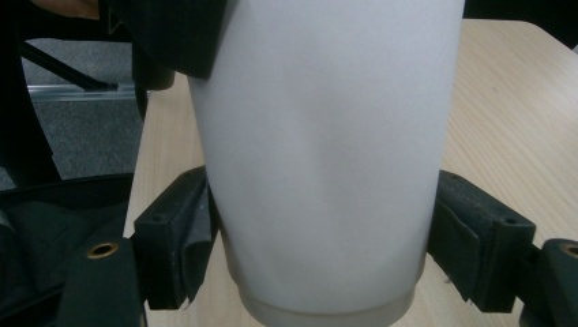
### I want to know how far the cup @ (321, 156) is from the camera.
roughly 2.3 inches

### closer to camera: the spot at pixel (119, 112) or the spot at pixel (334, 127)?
the spot at pixel (334, 127)

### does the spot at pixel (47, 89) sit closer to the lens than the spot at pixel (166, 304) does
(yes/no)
no

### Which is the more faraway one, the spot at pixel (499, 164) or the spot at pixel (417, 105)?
the spot at pixel (499, 164)

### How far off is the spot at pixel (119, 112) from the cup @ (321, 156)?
roughly 50.4 inches

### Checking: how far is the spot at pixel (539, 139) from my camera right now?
roughly 11.8 inches

